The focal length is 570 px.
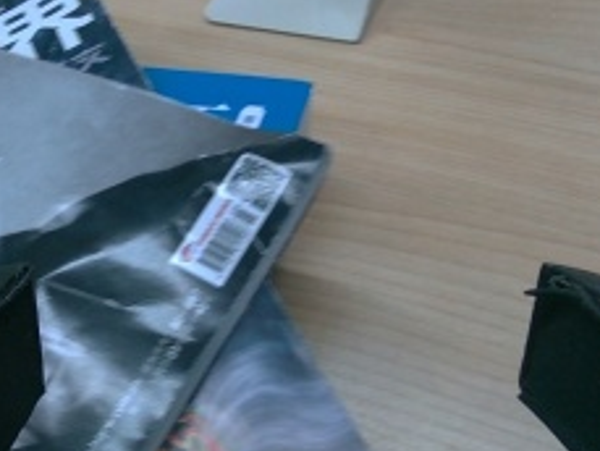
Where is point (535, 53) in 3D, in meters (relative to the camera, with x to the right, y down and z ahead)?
(0.098, -0.072, 0.256)

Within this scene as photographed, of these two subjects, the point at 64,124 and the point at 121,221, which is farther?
the point at 64,124

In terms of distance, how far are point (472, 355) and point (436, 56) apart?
0.138m

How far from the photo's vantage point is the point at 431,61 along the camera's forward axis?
25.9 cm

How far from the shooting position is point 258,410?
12.2cm

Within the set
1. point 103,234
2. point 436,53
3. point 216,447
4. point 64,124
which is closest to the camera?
point 216,447

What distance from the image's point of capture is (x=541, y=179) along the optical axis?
0.218 metres

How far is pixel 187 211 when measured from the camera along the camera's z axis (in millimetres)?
145

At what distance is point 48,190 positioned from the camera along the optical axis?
153 millimetres

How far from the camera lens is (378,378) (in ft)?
0.587

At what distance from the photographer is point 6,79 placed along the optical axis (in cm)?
18.6

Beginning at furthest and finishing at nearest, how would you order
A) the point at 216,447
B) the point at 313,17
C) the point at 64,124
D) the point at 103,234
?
the point at 313,17, the point at 64,124, the point at 103,234, the point at 216,447

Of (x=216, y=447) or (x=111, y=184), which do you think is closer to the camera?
(x=216, y=447)

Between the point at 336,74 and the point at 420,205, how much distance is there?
0.259 ft

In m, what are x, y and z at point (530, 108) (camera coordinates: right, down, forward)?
(0.089, -0.045, 0.238)

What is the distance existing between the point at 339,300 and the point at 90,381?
0.096 meters

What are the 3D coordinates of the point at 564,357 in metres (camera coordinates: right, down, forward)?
(0.037, 0.019, 0.085)

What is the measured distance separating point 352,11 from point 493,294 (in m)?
0.157

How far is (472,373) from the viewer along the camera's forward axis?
17.8 cm

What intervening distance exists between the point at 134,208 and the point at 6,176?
0.045 metres

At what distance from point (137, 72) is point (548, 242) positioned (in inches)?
5.93

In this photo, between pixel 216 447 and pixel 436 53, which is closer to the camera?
pixel 216 447

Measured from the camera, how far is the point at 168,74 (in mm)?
206
